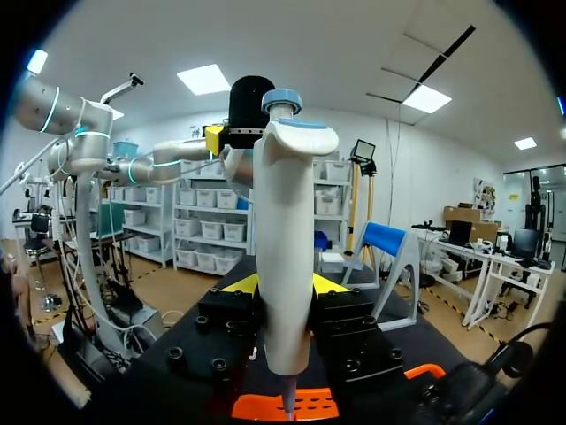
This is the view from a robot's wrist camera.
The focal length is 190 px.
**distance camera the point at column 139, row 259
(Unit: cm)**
Roughly 232.1 centimetres.

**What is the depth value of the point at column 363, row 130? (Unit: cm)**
It's roughly 265.0 centimetres from the lens.

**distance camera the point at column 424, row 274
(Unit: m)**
The point at column 424, row 274 sits about 1.591 metres away.

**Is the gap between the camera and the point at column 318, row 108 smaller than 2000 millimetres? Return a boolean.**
False

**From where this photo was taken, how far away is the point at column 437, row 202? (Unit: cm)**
257.1 centimetres from the camera.

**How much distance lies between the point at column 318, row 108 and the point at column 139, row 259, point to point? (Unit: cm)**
Straight line: 390.2 centimetres.

